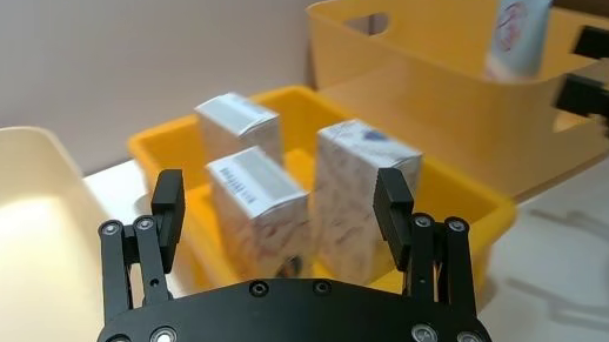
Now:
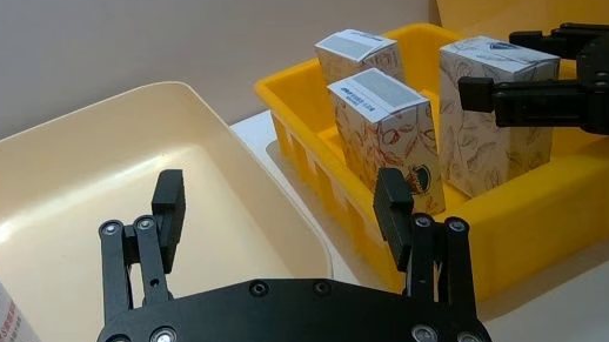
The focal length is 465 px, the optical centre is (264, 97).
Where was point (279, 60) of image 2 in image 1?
[154, 107]
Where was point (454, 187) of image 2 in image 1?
[323, 263]
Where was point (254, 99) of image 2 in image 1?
[124, 146]
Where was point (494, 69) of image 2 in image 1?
[367, 163]
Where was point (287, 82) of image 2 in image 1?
[161, 140]
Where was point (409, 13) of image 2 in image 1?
[287, 67]
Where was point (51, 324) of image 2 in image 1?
out of view
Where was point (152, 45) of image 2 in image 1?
[10, 84]
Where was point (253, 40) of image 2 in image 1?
[128, 85]
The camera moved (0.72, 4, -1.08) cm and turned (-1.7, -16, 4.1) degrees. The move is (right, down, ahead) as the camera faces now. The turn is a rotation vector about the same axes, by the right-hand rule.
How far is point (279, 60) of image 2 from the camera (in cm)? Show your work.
Same point in image 1: (154, 107)
Lens distortion: small
With the camera's turn undone = (154, 107) rotated by (1.7, 16, -4.1) degrees = (286, 96)
Disparity in y = 96 - 60 = 36 px
Pixels from centre = 96 - 97 = -1 px
Depth = (focal length * move down - pixels from centre * move ahead) / disparity = (465 * 4 - (-1) * (-1.08)) / 36 = (1860 - 1.08) / 36 = 1858.92 / 36 = 51.6 cm
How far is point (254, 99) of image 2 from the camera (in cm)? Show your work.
Same point in image 1: (124, 146)
Lens distortion: small
With the camera's turn undone = (124, 146) rotated by (1.7, 16, -4.1) degrees = (261, 135)
Disparity in y = 135 - 99 = 36 px
Pixels from centre = 135 - 97 = 38 px
Depth = (focal length * move down - pixels from centre * move ahead) / disparity = (465 * 4 - 38 * (-1.08)) / 36 = (1860 - (-41.04)) / 36 = 1901.04 / 36 = 52.8 cm
